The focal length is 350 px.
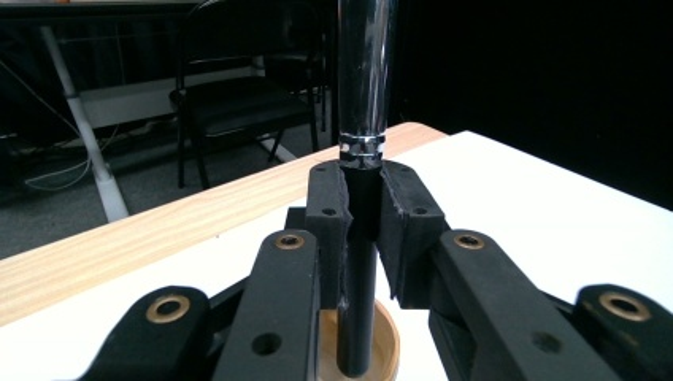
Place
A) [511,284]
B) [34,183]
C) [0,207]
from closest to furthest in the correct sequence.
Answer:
[511,284], [0,207], [34,183]

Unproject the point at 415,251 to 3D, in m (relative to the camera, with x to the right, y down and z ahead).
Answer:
(0.018, 0.014, 0.081)

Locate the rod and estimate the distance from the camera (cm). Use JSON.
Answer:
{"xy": [364, 78], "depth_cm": 9.0}

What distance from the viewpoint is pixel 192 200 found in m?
0.367

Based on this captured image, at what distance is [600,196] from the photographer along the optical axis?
38.9 cm

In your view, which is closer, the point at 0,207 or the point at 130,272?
the point at 130,272

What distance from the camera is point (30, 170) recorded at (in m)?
1.508

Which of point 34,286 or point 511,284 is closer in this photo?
point 511,284

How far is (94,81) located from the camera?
1483 mm

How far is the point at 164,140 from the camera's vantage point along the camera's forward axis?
5.794 ft

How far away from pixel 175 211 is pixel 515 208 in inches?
13.85

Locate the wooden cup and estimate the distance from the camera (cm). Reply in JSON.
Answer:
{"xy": [384, 340], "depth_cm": 15.0}

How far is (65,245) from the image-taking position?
30.7 centimetres

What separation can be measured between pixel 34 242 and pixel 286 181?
49.50 inches

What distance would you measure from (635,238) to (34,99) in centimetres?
192.7

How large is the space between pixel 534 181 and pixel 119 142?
74.27 inches

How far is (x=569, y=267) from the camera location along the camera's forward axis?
293mm

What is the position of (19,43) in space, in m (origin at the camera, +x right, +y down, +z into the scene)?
(-1.212, -0.563, 1.312)

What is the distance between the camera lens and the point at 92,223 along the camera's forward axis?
1260 mm
